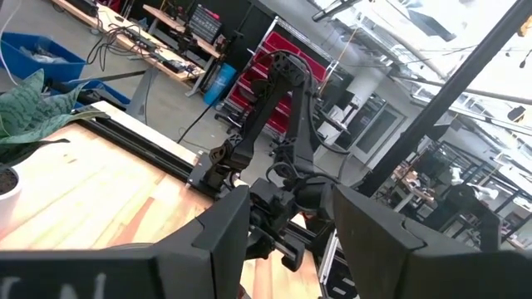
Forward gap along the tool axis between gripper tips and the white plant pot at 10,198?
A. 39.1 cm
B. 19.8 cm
B
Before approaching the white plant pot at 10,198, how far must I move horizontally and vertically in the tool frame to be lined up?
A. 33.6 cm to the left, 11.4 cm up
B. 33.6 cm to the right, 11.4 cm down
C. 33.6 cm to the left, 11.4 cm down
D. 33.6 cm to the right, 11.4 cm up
C
